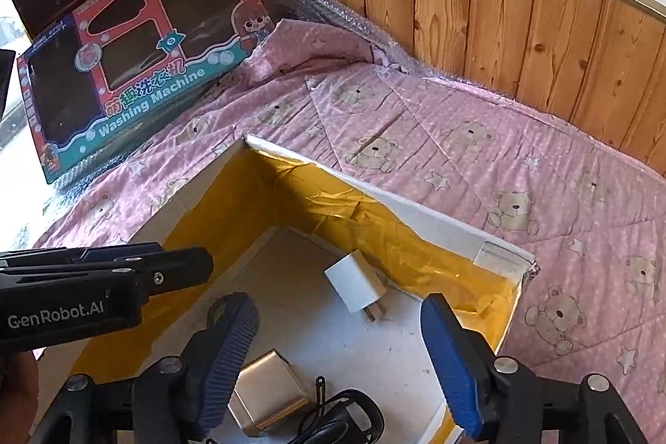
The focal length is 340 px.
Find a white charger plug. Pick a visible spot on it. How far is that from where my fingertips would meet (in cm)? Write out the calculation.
Where the fingertips would meet: at (340, 304), depth ≈ 12.9 cm
White charger plug: at (356, 281), depth ≈ 27.3 cm
Ahead = object depth - fingertip depth = 27.3 - 12.9 = 14.4 cm
Right of the fingertips ≈ 1.5 cm
Down from the fingertips ≈ 2.1 cm
Total distance = √(ahead² + right² + down²) = √(14.4² + 1.5² + 2.1²) = 14.6 cm
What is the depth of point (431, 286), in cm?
24.3
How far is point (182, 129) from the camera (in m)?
0.470
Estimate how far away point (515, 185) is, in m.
0.345
